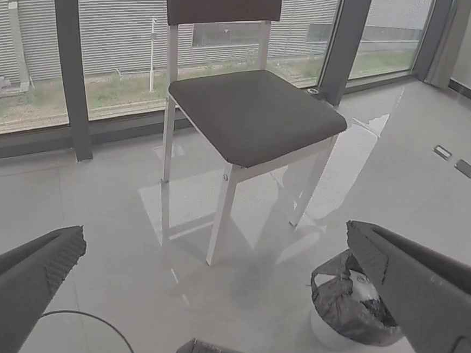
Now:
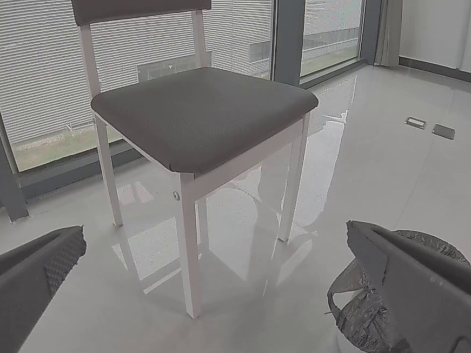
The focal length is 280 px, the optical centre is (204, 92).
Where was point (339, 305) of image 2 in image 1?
[317, 283]
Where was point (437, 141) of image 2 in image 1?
[456, 176]
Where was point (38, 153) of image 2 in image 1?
[106, 108]
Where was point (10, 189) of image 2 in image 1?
[82, 134]
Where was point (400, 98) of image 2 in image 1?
[438, 123]
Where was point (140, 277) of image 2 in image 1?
[173, 223]
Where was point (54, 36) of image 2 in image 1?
[138, 13]
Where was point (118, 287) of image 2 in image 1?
[157, 229]
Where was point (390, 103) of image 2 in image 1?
[426, 126]
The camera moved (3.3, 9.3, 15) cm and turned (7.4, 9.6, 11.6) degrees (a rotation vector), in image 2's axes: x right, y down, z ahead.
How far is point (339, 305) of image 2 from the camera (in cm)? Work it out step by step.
In image 1: (317, 283)
Lens distortion: too large to triangulate
Estimated depth ~ 37.7 cm
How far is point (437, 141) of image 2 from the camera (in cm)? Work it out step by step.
In image 1: (456, 176)
Lens distortion: too large to triangulate
Estimated depth ~ 116.0 cm
